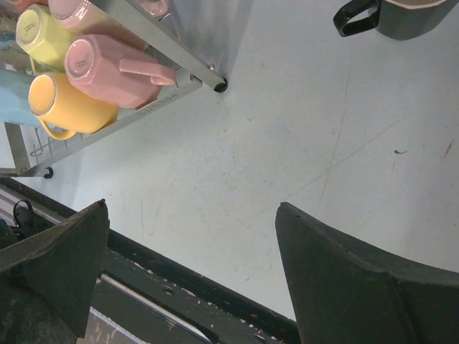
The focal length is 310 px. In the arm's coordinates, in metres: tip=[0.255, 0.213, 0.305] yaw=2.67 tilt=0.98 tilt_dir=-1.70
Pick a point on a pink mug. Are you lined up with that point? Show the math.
Pink mug: at (119, 75)
Where the gripper would land if lowered vertically: (289, 186)
Error right in the picture: about -0.173 m
Error up in the picture: about 0.133 m
Picture right, in the arm's axes = (cos(yaw), sin(yaw)) = (cos(2.67), sin(2.67)) = (-0.891, 0.454)
Picture up, in the arm's axes = (-sin(yaw), cos(yaw)) = (-0.454, -0.891)
Move = error right * picture right + error up * picture up = -0.173 * (-0.891, 0.454) + 0.133 * (-0.454, -0.891) = (0.094, -0.197) m
Goal = tip + move = (0.255, 0.213) + (0.094, -0.197) = (0.349, 0.016) m
Distance to move = sqrt(0.094^2 + (-0.197)^2) = 0.218 m
Lined up (within 0.02 m)? 0.218 >= 0.02, so no
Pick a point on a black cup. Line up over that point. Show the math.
Black cup: at (401, 18)
Where the gripper would land if lowered vertically: (289, 186)
Error right in the picture: about 0.117 m
Error up in the picture: about 0.163 m
Picture right, in the arm's axes = (cos(yaw), sin(yaw)) = (cos(2.67), sin(2.67)) = (-0.891, 0.454)
Picture up, in the arm's axes = (-sin(yaw), cos(yaw)) = (-0.454, -0.891)
Move = error right * picture right + error up * picture up = 0.117 * (-0.891, 0.454) + 0.163 * (-0.454, -0.891) = (-0.178, -0.092) m
Goal = tip + move = (0.255, 0.213) + (-0.178, -0.092) = (0.077, 0.121) m
Distance to move = sqrt((-0.178)^2 + (-0.092)^2) = 0.200 m
Lined up to begin with (within 0.02 m)? 0.200 >= 0.02, so no
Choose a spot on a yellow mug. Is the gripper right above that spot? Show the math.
Yellow mug: at (62, 107)
Where the gripper would land if lowered vertically: (289, 186)
Error right in the picture: about -0.257 m
Error up in the picture: about 0.101 m
Picture right, in the arm's axes = (cos(yaw), sin(yaw)) = (cos(2.67), sin(2.67)) = (-0.891, 0.454)
Picture up, in the arm's axes = (-sin(yaw), cos(yaw)) = (-0.454, -0.891)
Move = error right * picture right + error up * picture up = -0.257 * (-0.891, 0.454) + 0.101 * (-0.454, -0.891) = (0.183, -0.207) m
Goal = tip + move = (0.255, 0.213) + (0.183, -0.207) = (0.438, 0.006) m
Distance to move = sqrt(0.183^2 + (-0.207)^2) = 0.276 m
Lined up (within 0.02 m)? 0.276 >= 0.02, so no
